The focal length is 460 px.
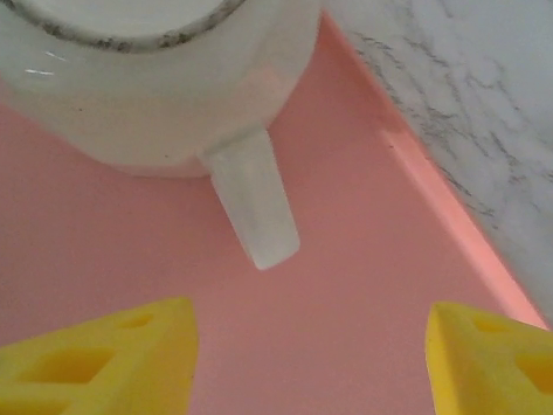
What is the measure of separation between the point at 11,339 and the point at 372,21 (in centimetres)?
18.8

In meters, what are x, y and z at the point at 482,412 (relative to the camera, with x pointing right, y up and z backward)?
(0.030, -0.030, -0.067)

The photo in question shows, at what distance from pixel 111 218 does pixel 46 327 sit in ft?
0.150

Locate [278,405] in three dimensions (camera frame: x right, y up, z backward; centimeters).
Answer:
(0.1, -8.0, -19.0)

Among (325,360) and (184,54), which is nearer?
(184,54)

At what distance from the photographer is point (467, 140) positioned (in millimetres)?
200

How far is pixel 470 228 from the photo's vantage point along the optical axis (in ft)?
0.626

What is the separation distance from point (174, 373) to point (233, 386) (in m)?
0.110

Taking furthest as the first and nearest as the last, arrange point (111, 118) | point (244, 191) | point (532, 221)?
1. point (532, 221)
2. point (244, 191)
3. point (111, 118)

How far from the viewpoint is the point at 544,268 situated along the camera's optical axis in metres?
0.210

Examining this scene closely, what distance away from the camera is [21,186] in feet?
0.560

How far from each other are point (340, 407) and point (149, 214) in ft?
0.367

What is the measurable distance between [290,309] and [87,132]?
0.125 meters

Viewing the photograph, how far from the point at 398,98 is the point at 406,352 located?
110 mm

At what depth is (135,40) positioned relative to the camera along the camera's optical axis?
0.228 feet

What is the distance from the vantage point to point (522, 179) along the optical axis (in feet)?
0.674

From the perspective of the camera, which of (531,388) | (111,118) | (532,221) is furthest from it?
(532,221)

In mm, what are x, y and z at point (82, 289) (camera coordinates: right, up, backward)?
(-72, -30, -176)

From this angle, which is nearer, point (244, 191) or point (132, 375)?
point (132, 375)

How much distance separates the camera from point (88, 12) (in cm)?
6.8

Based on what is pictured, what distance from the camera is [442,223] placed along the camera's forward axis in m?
0.197

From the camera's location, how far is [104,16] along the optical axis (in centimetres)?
6.8

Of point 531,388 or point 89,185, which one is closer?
point 531,388
